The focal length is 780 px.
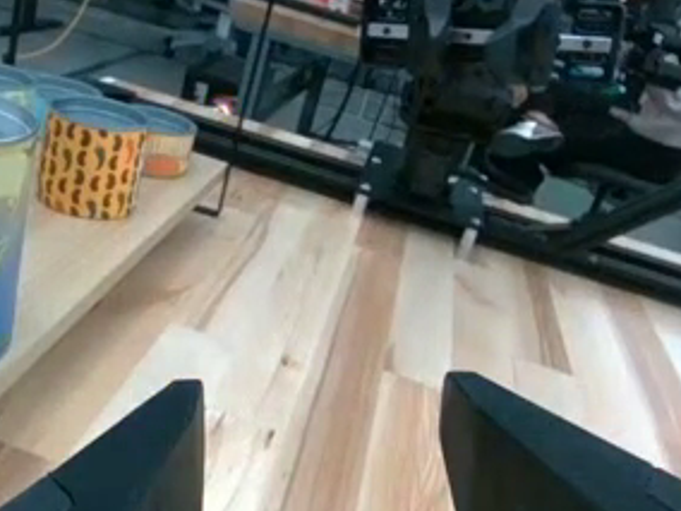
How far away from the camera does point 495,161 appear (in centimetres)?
83.4

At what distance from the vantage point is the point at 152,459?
75 mm

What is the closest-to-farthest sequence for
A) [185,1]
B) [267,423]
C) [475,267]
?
[267,423] < [475,267] < [185,1]

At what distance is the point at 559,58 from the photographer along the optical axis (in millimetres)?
587

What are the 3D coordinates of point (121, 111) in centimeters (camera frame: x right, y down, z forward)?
(-14.0, -9.1, 48.2)

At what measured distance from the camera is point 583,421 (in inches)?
20.21

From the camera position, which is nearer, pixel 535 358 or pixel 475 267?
pixel 535 358

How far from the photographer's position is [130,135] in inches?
17.90

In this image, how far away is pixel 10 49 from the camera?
3.971 m

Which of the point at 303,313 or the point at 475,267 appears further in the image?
the point at 475,267

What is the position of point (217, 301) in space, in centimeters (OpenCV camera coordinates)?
(-8.3, 3.0, 51.0)

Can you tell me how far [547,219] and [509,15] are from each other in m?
0.341

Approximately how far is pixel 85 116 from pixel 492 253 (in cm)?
42.9

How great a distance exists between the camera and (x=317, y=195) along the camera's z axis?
2.516 ft

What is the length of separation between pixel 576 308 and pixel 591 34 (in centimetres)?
23.0

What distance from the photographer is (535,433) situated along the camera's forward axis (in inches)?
3.42

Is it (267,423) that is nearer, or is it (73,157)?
(267,423)

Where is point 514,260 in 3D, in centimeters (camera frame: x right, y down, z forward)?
(16.1, 0.5, 75.8)

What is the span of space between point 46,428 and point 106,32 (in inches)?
187.99

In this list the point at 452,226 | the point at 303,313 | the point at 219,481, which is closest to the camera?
the point at 219,481

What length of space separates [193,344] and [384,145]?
449mm

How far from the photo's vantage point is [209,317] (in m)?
0.487

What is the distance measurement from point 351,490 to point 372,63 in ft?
1.165
